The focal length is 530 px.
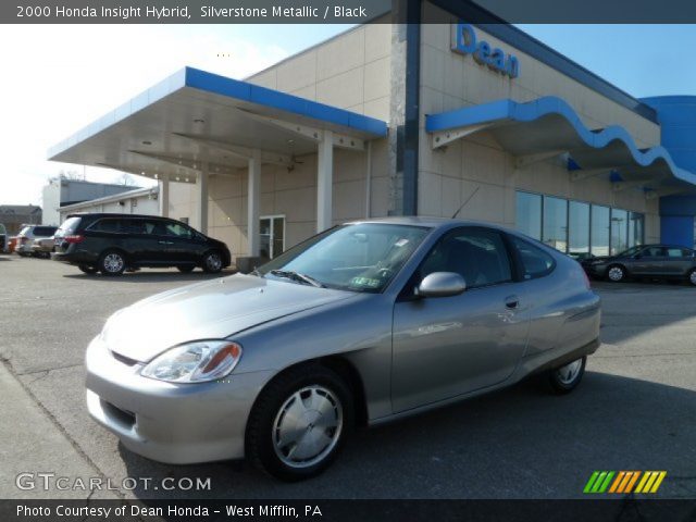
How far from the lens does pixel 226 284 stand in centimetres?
392

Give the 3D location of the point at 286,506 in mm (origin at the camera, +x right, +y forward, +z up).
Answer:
(-314, 2725, -1255)

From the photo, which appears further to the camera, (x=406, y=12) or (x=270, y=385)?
(x=406, y=12)

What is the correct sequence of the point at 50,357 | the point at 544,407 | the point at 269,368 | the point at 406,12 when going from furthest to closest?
the point at 406,12
the point at 50,357
the point at 544,407
the point at 269,368

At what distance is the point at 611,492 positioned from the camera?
3.01m

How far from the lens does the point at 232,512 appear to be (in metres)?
2.67

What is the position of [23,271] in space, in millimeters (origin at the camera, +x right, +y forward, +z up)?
(-9915, 16266, -316)

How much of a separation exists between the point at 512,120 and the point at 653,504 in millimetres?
12279

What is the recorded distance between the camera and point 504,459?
335cm

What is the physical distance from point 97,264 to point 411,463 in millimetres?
12723

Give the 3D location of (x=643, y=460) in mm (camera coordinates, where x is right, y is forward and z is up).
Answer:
(1882, 3395, -1272)

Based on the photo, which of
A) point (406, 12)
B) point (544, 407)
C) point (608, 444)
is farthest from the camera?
point (406, 12)

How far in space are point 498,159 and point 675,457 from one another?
15.7 m

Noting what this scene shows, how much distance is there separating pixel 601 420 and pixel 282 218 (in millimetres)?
16236

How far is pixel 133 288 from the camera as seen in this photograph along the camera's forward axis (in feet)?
37.0

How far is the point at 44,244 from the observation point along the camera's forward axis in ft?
84.7

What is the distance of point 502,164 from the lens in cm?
1830

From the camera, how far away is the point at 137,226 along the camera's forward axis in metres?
14.5

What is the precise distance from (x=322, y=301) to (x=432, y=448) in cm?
124

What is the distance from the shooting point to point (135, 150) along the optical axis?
19266 millimetres

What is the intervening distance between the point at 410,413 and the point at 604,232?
24286 millimetres
